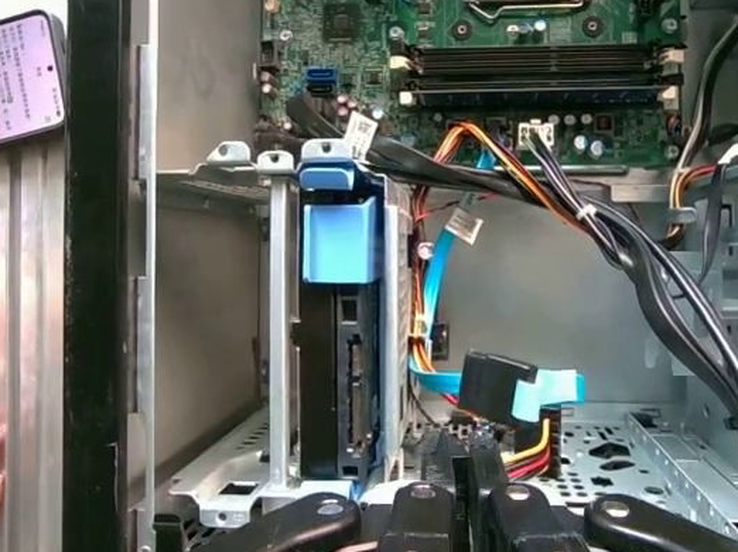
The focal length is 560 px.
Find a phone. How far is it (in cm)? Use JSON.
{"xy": [19, 51], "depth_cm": 35.1}
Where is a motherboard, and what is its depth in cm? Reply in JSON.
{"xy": [508, 10], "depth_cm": 32.1}
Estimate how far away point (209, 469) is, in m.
0.210
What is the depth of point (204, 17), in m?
0.268
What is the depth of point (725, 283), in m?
0.254
